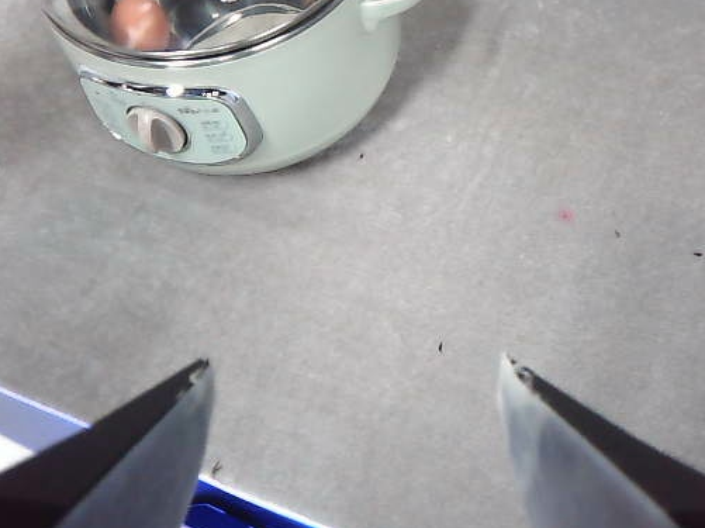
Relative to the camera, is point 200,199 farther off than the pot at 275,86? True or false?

True

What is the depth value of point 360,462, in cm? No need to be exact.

39 centimeters

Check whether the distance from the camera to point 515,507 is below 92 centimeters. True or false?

True

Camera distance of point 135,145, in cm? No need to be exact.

44 centimeters

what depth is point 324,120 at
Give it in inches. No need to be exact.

17 inches

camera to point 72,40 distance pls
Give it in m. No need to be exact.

0.39 meters

